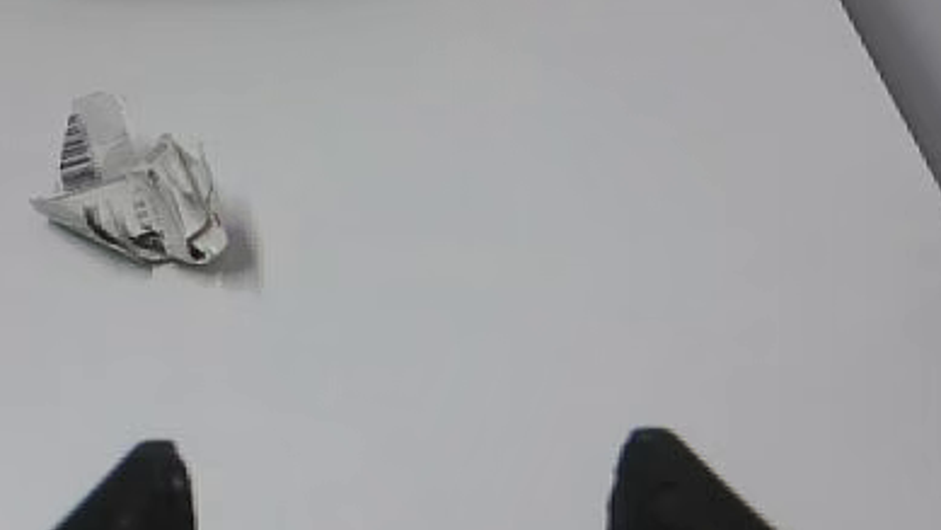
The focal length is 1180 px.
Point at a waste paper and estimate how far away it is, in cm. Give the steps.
Pixel: (134, 197)
Edge pixels: (116, 252), (168, 135)
Size in the image = sqrt((168 - 116)^2 + (252 - 135)^2) = 128 px
Actual size ≈ 4.6 cm
Distance from the camera = focal length * actual size / size in the image = 1180 * 4.6 / 128 = 42.4 cm
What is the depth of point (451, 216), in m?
0.443
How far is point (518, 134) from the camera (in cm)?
47.1
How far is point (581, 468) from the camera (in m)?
0.381
